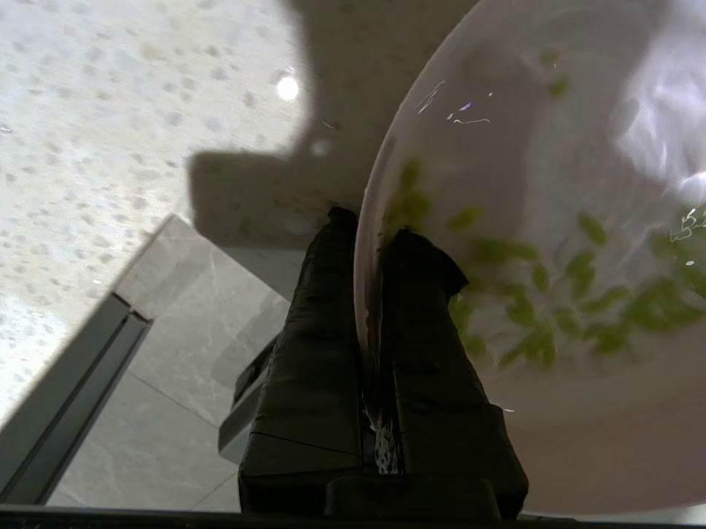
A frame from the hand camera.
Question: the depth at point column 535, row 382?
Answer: Point column 535, row 382 sits about 167 millimeters away.

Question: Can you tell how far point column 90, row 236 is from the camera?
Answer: Estimated at 144 millimeters.

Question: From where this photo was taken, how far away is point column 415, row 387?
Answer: Somewhere near 87 millimeters.

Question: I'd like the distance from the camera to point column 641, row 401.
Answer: It's about 171 millimeters away.

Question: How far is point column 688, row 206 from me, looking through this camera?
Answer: Somewhere near 146 millimeters.

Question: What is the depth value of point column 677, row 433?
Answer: Approximately 165 millimeters.

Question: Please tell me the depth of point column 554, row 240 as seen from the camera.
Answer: About 149 millimeters from the camera.

